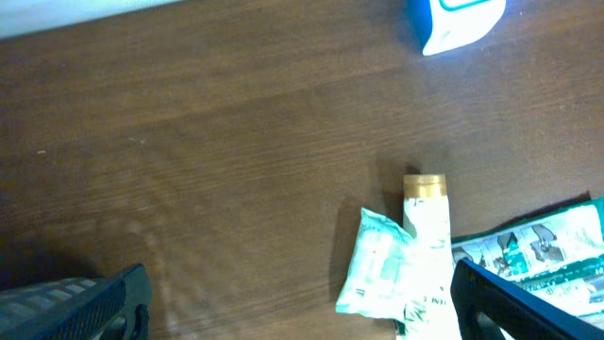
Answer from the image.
the spot at pixel (250, 305) or the spot at pixel (467, 324) in front	spot at pixel (467, 324)
the spot at pixel (61, 61) / the spot at pixel (532, 25) distance (millimeters)	632
camera depth of the spot at pixel (89, 271) (millimeters)	381
Distance (the spot at pixel (562, 126), the spot at pixel (157, 275)) (millimeters)	566
distance from camera to the spot at pixel (61, 61) (millimeters)	397
the spot at pixel (532, 25) depth (from camera) (millimeters)	413
